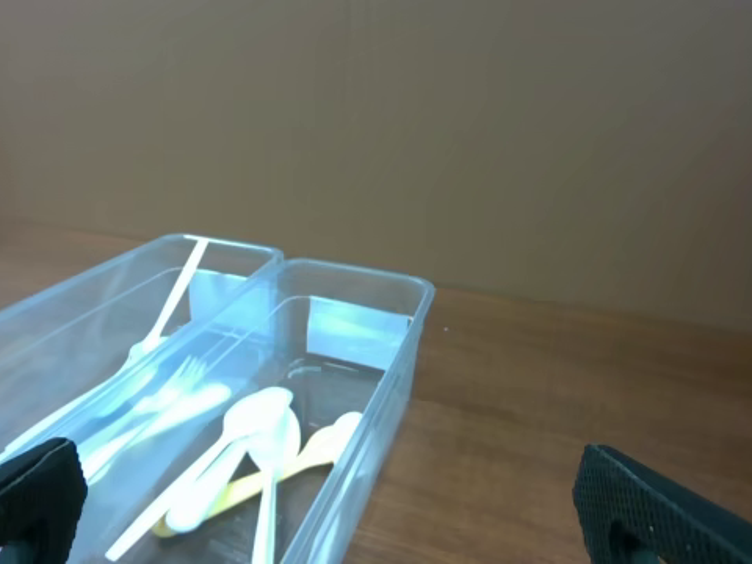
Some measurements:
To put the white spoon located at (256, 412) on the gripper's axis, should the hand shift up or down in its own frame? down
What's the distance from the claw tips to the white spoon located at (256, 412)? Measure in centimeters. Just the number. 29.1
